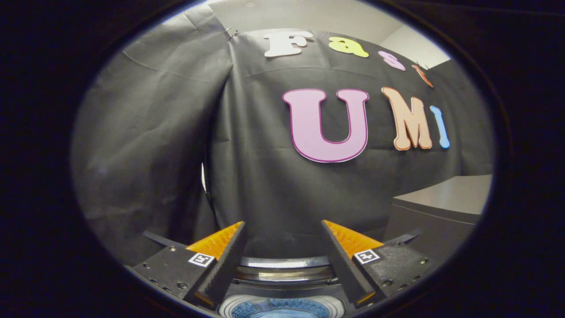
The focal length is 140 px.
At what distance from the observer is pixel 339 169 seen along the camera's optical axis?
41.9 centimetres

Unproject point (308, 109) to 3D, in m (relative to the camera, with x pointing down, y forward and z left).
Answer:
(-0.195, 0.412, -0.067)

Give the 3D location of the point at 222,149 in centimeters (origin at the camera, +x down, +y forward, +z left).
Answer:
(-5.3, 40.7, 19.5)

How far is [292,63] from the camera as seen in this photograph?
416 millimetres

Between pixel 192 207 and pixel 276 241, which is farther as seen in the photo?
pixel 276 241

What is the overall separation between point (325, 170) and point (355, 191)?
0.428 ft

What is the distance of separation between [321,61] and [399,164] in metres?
0.531

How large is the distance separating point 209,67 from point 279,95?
0.940 feet

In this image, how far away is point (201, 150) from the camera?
38.0cm

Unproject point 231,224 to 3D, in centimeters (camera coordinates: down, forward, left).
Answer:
(21.9, 40.2, 17.5)

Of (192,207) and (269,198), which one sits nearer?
(192,207)

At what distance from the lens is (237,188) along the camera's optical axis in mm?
413

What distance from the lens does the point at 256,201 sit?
42.5 cm

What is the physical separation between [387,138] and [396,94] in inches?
9.03

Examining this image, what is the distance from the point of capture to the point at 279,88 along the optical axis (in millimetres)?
424

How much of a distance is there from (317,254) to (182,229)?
1.454 ft

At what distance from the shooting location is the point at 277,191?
428 millimetres

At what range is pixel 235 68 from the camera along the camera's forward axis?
1.407ft

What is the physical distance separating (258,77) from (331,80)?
0.860 ft

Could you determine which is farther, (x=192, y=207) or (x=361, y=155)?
(x=361, y=155)

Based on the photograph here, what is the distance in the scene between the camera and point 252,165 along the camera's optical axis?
42.8 cm
